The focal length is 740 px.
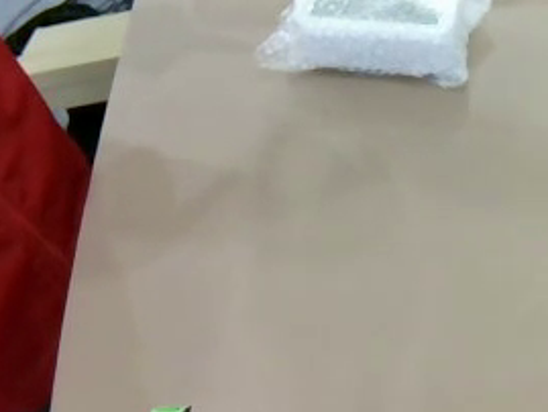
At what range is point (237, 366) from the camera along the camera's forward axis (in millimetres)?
519

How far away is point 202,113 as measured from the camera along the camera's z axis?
650mm

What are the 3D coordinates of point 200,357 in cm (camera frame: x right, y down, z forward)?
(-5.5, 10.9, 53.0)

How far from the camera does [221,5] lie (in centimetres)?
72.0

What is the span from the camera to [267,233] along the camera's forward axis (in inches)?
22.48

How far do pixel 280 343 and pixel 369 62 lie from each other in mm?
246

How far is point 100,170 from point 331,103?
209mm

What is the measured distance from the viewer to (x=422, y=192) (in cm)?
55.9

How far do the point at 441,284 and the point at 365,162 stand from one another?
123 millimetres

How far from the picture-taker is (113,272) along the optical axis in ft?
1.92

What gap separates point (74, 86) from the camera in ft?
5.75

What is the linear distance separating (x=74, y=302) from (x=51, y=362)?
181 mm

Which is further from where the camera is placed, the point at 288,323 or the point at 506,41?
the point at 506,41

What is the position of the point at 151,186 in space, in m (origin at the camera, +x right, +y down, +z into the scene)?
(-0.103, -0.016, 0.620)

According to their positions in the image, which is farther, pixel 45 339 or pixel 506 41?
pixel 45 339

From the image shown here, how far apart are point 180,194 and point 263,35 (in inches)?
7.10

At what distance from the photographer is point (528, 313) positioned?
489mm

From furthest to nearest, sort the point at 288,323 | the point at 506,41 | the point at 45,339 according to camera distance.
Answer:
1. the point at 45,339
2. the point at 506,41
3. the point at 288,323

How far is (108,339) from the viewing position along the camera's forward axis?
0.55 metres

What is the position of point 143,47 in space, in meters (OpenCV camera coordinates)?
(-0.131, -0.154, 0.714)

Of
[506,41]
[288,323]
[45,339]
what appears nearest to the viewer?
[288,323]

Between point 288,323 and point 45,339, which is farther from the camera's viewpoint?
point 45,339

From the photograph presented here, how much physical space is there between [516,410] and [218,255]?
0.821ft
